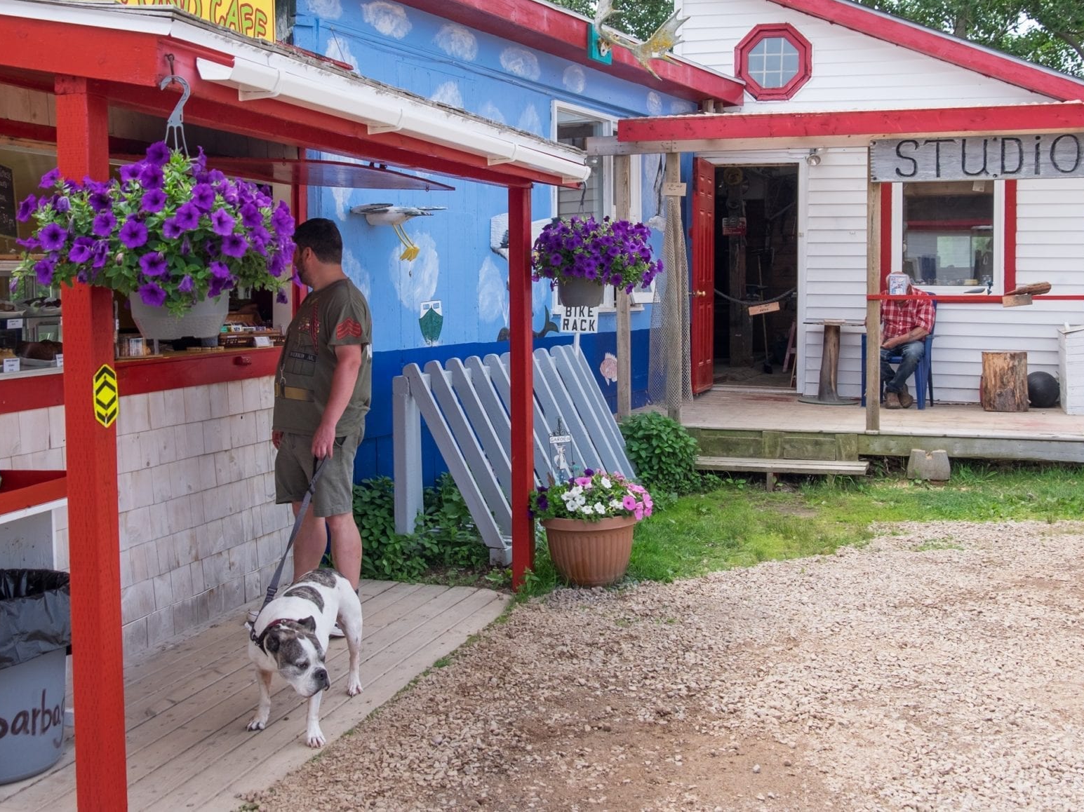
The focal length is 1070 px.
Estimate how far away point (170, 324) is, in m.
2.79
